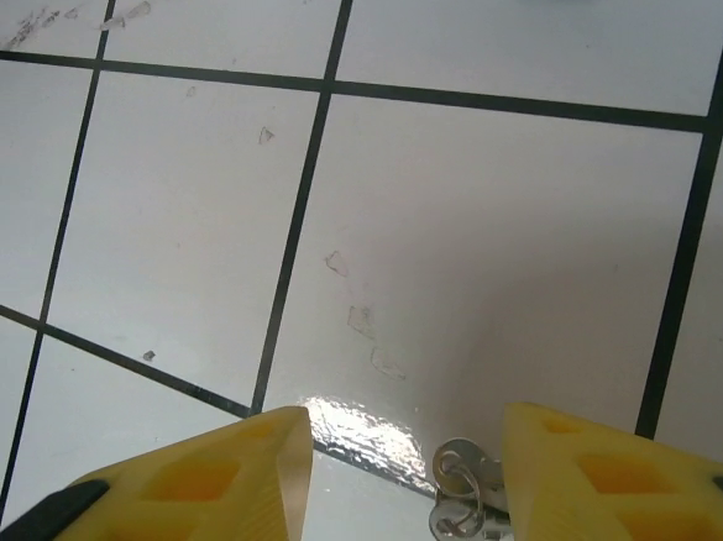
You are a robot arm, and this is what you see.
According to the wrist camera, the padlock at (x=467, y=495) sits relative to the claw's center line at 3.6 cm down.
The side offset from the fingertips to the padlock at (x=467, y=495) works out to 1.6 cm right.
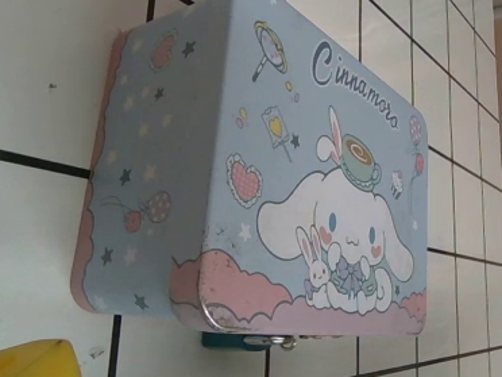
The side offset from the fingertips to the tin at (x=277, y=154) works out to 1.5 cm left.
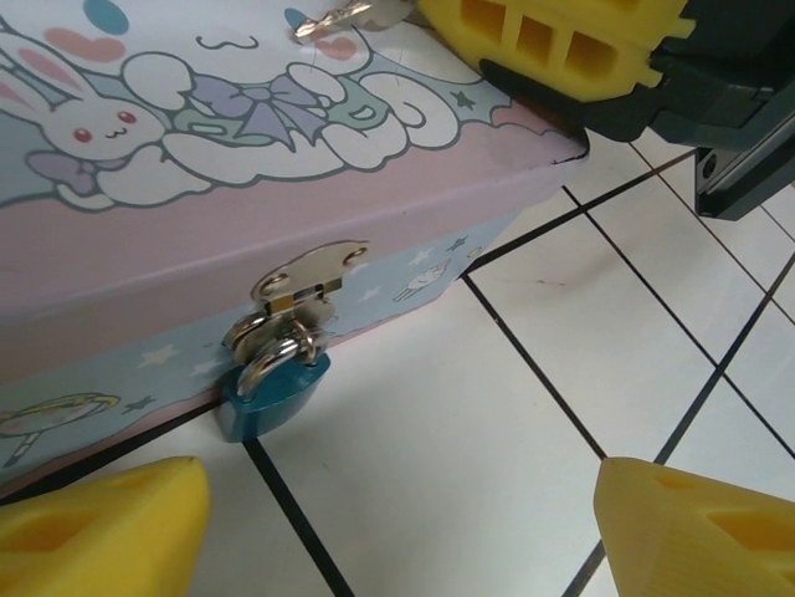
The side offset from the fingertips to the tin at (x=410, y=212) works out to 0.1 cm right.
